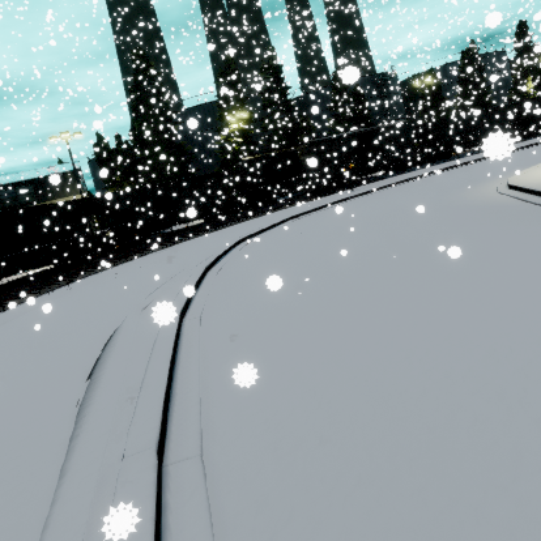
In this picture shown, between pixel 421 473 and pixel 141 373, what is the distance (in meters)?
4.11

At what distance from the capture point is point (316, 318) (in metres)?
7.65

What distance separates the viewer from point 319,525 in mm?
3362

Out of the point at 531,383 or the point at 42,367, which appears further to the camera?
the point at 42,367

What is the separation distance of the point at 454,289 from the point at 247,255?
8.96 m

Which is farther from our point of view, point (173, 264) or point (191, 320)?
point (173, 264)

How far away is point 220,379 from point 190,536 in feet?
8.97

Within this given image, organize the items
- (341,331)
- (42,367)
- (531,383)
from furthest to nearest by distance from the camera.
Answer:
1. (42,367)
2. (341,331)
3. (531,383)

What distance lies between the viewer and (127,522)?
1140 mm

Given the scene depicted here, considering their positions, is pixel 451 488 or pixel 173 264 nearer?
pixel 451 488

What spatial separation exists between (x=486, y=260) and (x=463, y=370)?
175 inches

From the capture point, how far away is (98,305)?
12156 mm

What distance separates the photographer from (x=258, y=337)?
7371 mm

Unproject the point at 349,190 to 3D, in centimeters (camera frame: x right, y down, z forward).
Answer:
(670, -703, 3573)

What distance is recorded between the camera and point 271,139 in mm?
47092

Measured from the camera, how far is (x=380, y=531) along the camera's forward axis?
126 inches

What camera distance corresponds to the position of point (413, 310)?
6994 mm

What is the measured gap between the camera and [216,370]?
21.2ft

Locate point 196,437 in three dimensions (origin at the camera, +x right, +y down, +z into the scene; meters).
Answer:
(-0.81, 1.75, 4.72)

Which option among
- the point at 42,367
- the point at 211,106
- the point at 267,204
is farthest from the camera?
the point at 211,106

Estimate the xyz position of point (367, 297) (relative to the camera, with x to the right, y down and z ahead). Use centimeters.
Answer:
(180, 45, 810)

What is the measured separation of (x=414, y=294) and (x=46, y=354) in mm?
7161

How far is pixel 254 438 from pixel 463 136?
1801 inches
